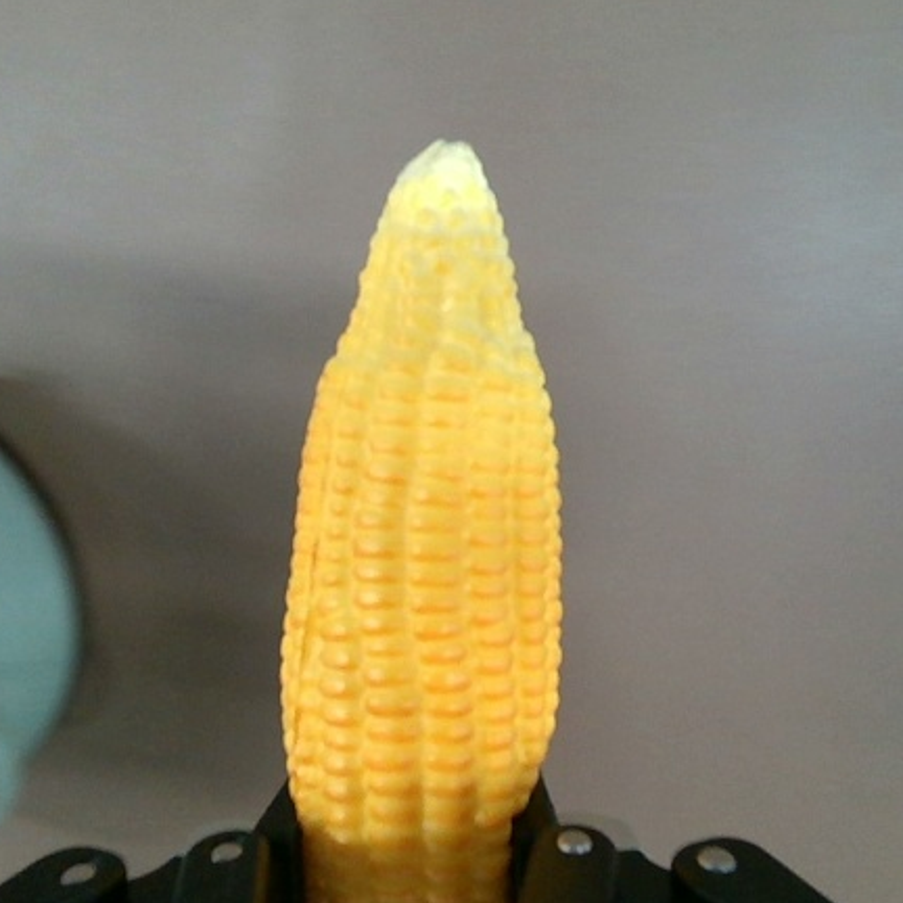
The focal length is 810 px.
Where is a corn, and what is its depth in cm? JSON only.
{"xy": [421, 623], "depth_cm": 11.4}
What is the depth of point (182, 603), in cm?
43.2
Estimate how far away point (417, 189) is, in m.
0.13
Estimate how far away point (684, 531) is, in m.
0.38
